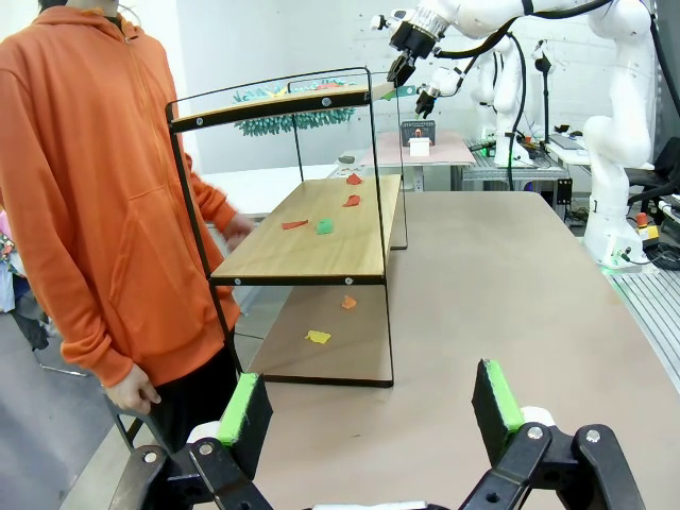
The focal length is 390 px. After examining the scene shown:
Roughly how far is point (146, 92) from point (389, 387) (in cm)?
59.5

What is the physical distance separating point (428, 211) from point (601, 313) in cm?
54.4

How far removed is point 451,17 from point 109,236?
0.78 meters

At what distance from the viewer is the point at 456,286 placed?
2.137 feet

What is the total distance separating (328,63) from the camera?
3293 mm

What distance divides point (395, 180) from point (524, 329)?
35.1cm

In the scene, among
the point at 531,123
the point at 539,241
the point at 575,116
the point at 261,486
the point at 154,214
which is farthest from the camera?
the point at 575,116

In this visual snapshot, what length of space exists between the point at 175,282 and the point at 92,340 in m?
0.17

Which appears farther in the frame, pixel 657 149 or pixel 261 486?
pixel 657 149

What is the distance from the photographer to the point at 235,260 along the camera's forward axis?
455 mm

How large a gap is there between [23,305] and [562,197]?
2892 mm

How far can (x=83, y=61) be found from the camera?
1.330 ft

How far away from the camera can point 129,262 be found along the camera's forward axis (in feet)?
1.69

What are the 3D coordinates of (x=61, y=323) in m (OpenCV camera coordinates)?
(-0.400, 0.089, 0.443)

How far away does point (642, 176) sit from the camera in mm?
1928

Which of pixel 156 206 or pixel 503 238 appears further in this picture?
pixel 503 238

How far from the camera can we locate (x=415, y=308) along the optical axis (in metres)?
0.60

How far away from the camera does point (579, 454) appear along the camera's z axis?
77 mm

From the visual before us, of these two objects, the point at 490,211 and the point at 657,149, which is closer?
the point at 490,211

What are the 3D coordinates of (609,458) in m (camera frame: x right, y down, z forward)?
(0.067, 0.049, 0.070)

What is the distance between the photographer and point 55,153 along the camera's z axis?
1.323ft

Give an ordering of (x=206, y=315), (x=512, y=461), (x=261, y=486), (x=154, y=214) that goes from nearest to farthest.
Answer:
1. (x=512, y=461)
2. (x=261, y=486)
3. (x=154, y=214)
4. (x=206, y=315)

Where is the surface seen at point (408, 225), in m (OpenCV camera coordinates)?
(0.163, -0.086, 0.918)
